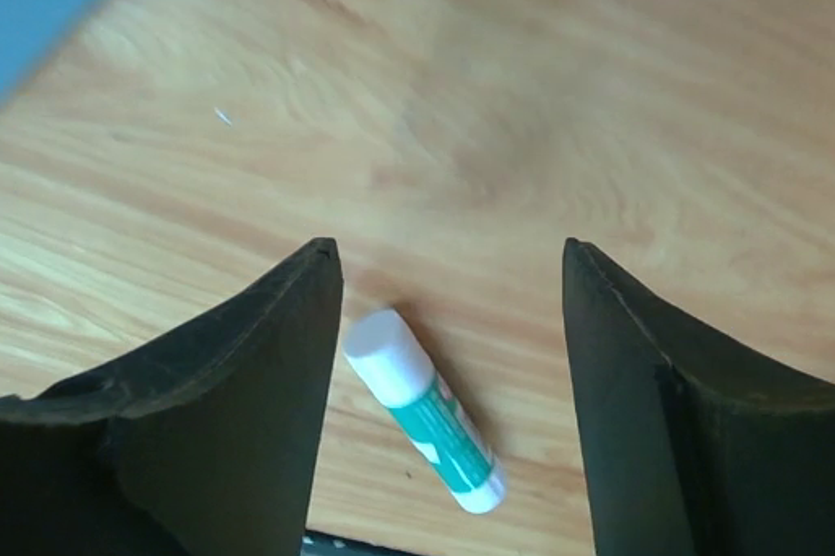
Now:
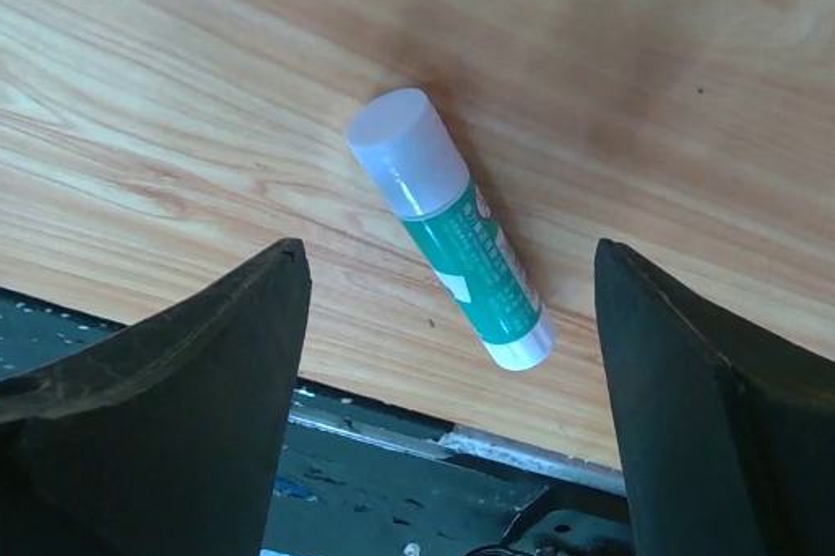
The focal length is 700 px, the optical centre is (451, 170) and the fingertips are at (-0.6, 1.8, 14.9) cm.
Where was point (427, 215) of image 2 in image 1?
[403, 404]
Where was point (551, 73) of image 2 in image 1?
[488, 293]
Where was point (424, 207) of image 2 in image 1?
[401, 396]
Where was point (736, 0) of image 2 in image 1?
[612, 242]
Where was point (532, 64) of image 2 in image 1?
[473, 288]
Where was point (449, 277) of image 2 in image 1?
[421, 444]
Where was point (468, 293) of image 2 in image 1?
[437, 455]
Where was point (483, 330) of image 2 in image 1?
[450, 483]
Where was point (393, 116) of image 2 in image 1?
[376, 327]
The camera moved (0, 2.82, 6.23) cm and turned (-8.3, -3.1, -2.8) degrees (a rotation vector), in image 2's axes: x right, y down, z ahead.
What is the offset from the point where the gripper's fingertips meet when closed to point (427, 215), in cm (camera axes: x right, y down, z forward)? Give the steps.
Match in image 1: (403, 404)
Lens distortion: small
Without the rotation = (403, 404) rotated by (8.3, 3.1, 2.8) degrees = (434, 294)
Shift in y = 294 - 215 = 79 px
Pixels from centre = 294 - 170 = 124 px
Depth = (focal length * move down - pixels from centre * move ahead) / shift = (700 * 2.82 - 124 * 6.23) / 79 = (1974 - 772.52) / 79 = 1201.48 / 79 = 15.2 cm
Right of the camera = (x - centre x) * depth / focal length = (427 - 451) * 15.2 / 700 = -0.5 cm
Down from the camera = (y - centre y) * depth / focal length = (215 - 170) * 15.2 / 700 = 1.0 cm
From the fingertips = (right, down, depth) - fingertips = (-0.5, 1.0, 15.2) - (-0.6, 1.8, 14.9) = (0.1, -0.8, 0.3) cm
If I closed now, would that point be between the fingertips? maybe
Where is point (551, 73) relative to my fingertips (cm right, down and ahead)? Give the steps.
Match in image 1: (488, 293)
Lens distortion: small
Without the rotation = (488, 293) rotated by (8.3, 3.1, 2.8) degrees = (522, 193)
Shift in y = 193 - 73 = 120 px
Pixels from centre = 193 - 170 = 23 px
Depth = (focal length * move down - pixels from centre * move ahead) / shift = (700 * 2.82 - 23 * 6.23) / 120 = (1974 - 143.29) / 120 = 1830.71 / 120 = 15.3 cm
Right of the camera = (x - centre x) * depth / focal length = (551 - 451) * 15.3 / 700 = 2.2 cm
Down from the camera = (y - centre y) * depth / focal length = (73 - 170) * 15.3 / 700 = -2.1 cm
From the fingertips = (right, down, depth) - fingertips = (2.2, -2.1, 15.3) - (-0.6, 1.8, 14.9) = (2.8, -3.9, 0.4) cm
If I closed now, would that point be between the fingertips? no
